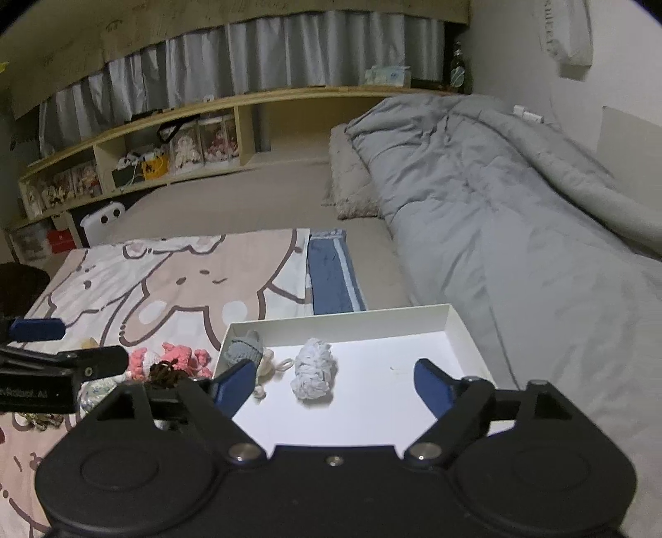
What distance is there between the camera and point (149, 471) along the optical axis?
4.2cm

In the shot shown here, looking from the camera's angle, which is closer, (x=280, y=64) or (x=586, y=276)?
(x=586, y=276)

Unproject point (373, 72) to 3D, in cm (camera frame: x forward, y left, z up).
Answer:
(103.6, -14.1, 87.9)

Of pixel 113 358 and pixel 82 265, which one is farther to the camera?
pixel 82 265

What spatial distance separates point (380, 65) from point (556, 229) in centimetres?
116.1

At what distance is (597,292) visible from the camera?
0.275 m

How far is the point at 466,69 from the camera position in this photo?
106.2 cm

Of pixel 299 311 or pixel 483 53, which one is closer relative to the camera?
pixel 299 311

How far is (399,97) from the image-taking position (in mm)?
754

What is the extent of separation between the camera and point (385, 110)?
28.91 inches

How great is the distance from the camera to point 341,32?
40.28 inches

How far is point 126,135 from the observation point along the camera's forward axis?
3.723 feet

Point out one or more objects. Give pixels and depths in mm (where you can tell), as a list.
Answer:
- pink crocheted toy (176, 356)
- white shallow box (343, 321): 419 mm
- folded blue towel (331, 273): 569 mm

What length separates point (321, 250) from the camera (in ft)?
2.056

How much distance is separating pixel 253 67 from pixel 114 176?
820mm

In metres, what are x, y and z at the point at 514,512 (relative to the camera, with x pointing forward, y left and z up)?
(0.034, -0.029, -0.037)

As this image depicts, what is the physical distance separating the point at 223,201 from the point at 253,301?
1.758 ft

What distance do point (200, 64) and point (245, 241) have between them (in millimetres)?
1117
